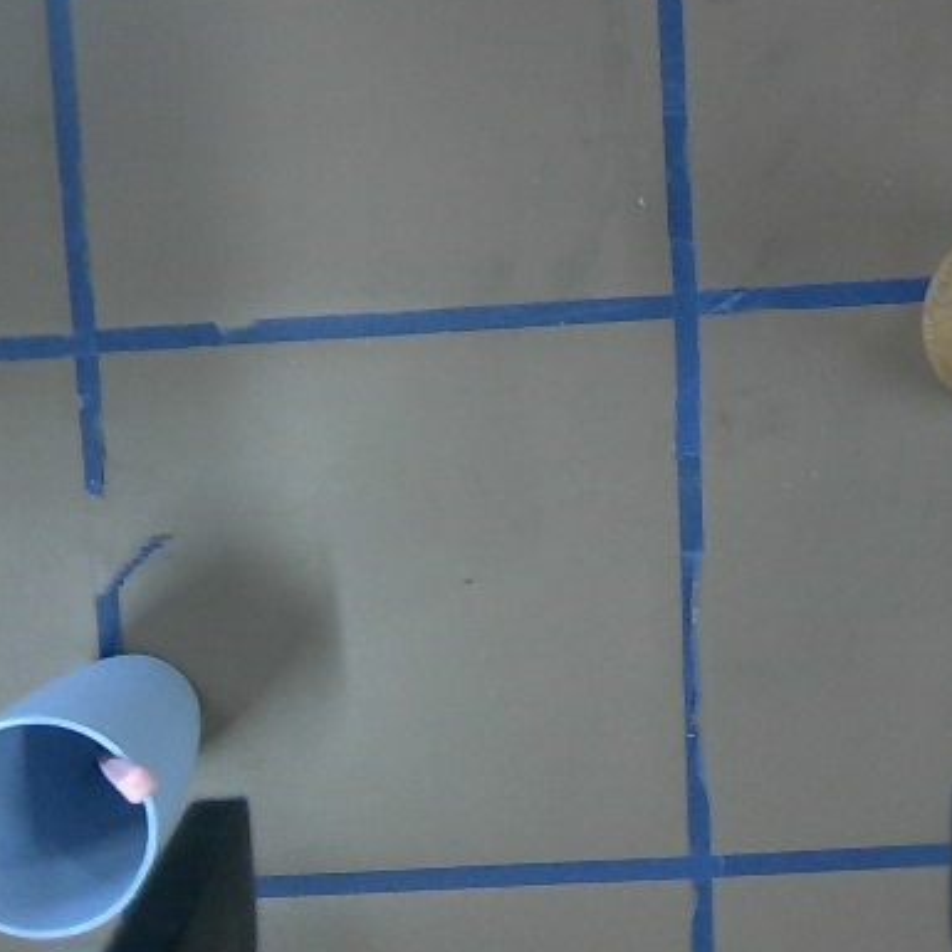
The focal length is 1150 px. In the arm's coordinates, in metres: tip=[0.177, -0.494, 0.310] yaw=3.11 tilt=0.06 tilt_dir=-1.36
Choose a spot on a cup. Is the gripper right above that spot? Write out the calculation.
Cup: pixel (55, 797)
Going straight down, the gripper lands at: (553, 503)
Error right in the picture: about -0.196 m
Error up in the picture: about -0.104 m
Picture right, in the arm's axes = (cos(yaw), sin(yaw)) = (cos(3.11), sin(3.11)) = (-1.000, 0.032)
Picture up, in the arm's axes = (-sin(yaw), cos(yaw)) = (-0.032, -1.000)
Move = error right * picture right + error up * picture up = -0.196 * (-1.000, 0.032) + (-0.104) * (-0.032, -1.000) = (0.199, 0.098) m
Target = tip + move = (0.177, -0.494) + (0.199, 0.098) = (0.376, -0.396) m
Distance to move = sqrt(0.199^2 + 0.098^2) = 0.222 m
Lined up (within 0.02 m)? 0.222 >= 0.02, so no
